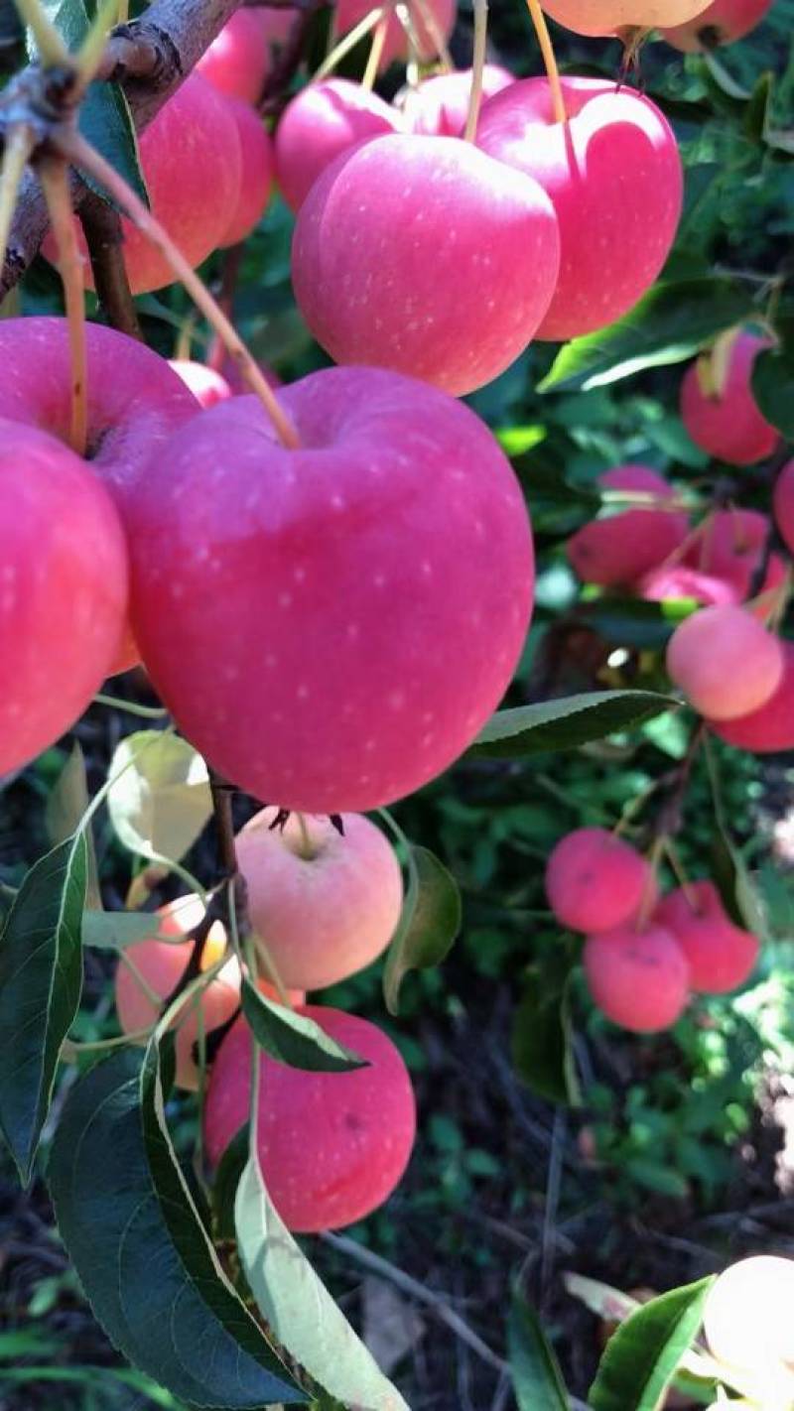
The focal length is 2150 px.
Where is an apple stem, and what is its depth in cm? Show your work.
Position in the image: (184, 274)
Edge pixels: (73, 130), (299, 444)
Apparent size = sqrt((299 - 73)^2 + (444 - 130)^2) = 387 px
Real size: about 3.4 cm
Distance from the camera = focal length * real size / apparent size = 2150 * 3.4 / 387 = 18.9 cm
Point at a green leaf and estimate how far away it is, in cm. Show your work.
Position in the image: (650, 334)
Edge pixels: (538, 388), (746, 290)
Apparent size = sqrt((746 - 538)^2 + (388 - 290)^2) = 230 px
Real size: about 3.9 cm
Distance from the camera = focal length * real size / apparent size = 2150 * 3.9 / 230 = 36.5 cm
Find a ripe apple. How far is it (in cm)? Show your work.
Position in the image: (333, 590)
Edge pixels: (299, 810), (367, 370)
Apparent size = sqrt((367 - 299)^2 + (810 - 370)^2) = 445 px
Real size: about 4.2 cm
Distance from the camera = focal length * real size / apparent size = 2150 * 4.2 / 445 = 20.3 cm
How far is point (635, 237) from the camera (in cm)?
26.8
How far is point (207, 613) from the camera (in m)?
0.199
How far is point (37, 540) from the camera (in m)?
0.191
